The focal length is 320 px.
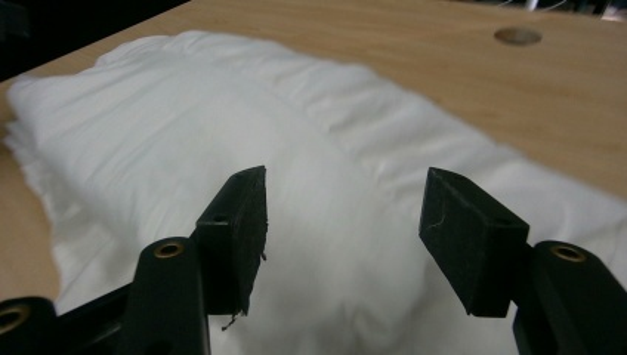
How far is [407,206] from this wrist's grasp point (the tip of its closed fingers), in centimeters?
10.6

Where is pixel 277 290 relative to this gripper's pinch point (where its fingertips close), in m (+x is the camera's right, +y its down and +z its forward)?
(-0.028, 0.055, 0.062)

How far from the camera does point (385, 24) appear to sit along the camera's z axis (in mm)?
434

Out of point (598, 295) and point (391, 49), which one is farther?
point (391, 49)

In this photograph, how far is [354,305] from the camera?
0.541ft

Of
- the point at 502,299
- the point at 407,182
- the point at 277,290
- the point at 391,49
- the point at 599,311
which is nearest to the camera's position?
the point at 599,311

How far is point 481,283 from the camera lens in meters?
0.074

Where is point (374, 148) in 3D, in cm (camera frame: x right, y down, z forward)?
(4.7, -2.2, 24.3)

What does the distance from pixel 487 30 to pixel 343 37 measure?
17.5 cm

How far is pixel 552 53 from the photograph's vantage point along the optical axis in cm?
33.7

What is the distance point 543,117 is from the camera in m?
0.268

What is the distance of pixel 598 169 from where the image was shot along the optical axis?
22.4cm

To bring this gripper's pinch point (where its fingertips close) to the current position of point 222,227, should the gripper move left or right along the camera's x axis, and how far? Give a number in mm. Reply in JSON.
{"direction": "left", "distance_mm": 28}

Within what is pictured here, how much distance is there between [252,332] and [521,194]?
18.9cm

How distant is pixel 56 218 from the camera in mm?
238

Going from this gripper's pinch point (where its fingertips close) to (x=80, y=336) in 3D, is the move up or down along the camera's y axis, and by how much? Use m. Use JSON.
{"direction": "down", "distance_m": 0.025}

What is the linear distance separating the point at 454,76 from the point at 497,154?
0.397 ft

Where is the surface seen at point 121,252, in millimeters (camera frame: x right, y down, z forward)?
(-125, 49, 209)

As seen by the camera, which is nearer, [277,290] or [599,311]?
[599,311]

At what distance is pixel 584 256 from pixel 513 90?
0.286 metres

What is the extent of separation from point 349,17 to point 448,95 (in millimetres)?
235

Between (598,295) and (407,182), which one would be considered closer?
(598,295)

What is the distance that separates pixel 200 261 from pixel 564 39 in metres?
0.452

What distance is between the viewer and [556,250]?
6.8cm

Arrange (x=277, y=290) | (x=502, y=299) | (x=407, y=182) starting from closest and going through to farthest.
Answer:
(x=502, y=299) → (x=277, y=290) → (x=407, y=182)

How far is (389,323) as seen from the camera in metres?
0.158

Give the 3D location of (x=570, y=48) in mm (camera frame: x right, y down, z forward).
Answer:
(275, -138, 341)
